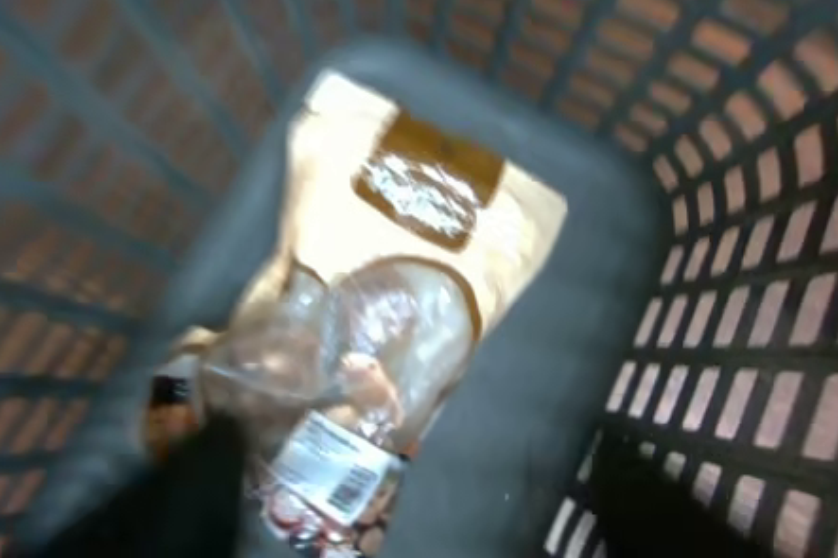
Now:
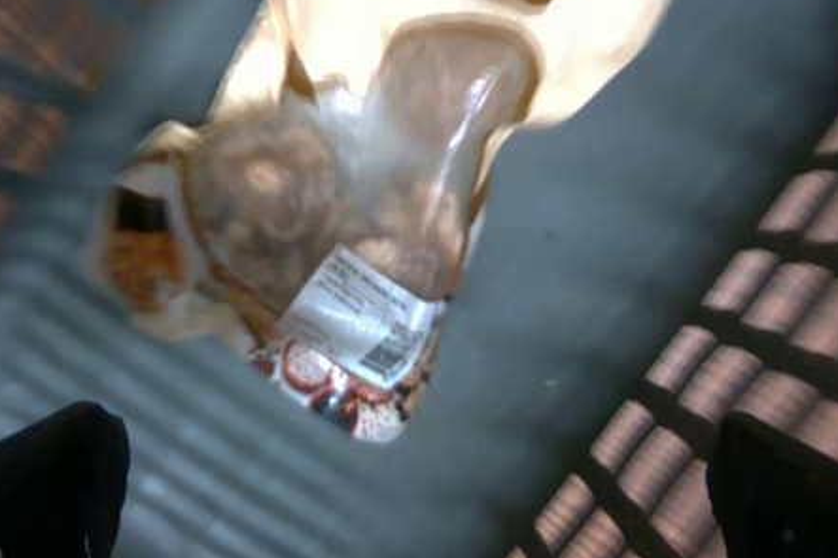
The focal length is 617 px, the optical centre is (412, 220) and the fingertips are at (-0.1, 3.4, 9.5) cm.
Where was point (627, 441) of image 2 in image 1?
[564, 530]
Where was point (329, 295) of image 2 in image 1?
[304, 448]
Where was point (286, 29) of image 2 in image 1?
[292, 256]
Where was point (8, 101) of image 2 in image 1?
[94, 330]
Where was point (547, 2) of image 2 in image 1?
[464, 247]
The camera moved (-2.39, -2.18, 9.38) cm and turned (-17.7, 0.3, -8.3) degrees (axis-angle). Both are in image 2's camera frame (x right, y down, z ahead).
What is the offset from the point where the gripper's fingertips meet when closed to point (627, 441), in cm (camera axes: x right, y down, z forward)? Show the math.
In image 1: (564, 530)
Lens distortion: small
Corrected for the turn = (564, 530) rotated by (17.7, -0.3, 8.3) degrees = (517, 334)
Parallax in x = 517 - 627 = -110 px
Pixels from centre = 517 - 412 = 105 px
Depth = (focal length · move right - pixels from centre · move ahead) / parallax = (617 · (-2.39) - 105 · 9.38) / (-110) = (-1474.63 - 984.9) / (-110) = -2459.53 / (-110) = 22.4 cm
Right of the camera = (x - centre x) · depth / focal length = (627 - 412) · 22.4 / 617 = 7.8 cm
Down from the camera = (y - centre y) · depth / focal length = (441 - 220) · 22.4 / 617 = 8.0 cm
Offset = (right, down, depth) - fingertips = (7.8, 8.0, 22.4) - (-0.1, 3.4, 9.5) = (7.9, 4.6, 12.9) cm
If I closed now, would that point be between the fingertips? no
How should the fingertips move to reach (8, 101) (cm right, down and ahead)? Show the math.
In image 1: (94, 330)
Lens distortion: small
Corrected for the turn = (94, 330) rotated by (17.7, -0.3, 8.3) degrees = (90, 91)
Parallax in x = 90 - 8 = 82 px
Pixels from centre = 90 - 412 = -322 px
Depth = (focal length · move right - pixels from centre · move ahead) / parallax = (617 · (-2.39) - (-322) · 9.38) / 82 = (-1474.63 - (-3020.36)) / 82 = 1545.73 / 82 = 18.9 cm
Right of the camera = (x - centre x) · depth / focal length = (8 - 412) · 18.9 / 617 = -12.4 cm
Down from the camera = (y - centre y) · depth / focal length = (101 - 220) · 18.9 / 617 = -3.6 cm
Offset = (right, down, depth) - fingertips = (-12.4, -3.6, 18.9) - (-0.1, 3.4, 9.5) = (-12.3, -7.0, 9.4) cm
If I closed now, would that point be between the fingertips? no
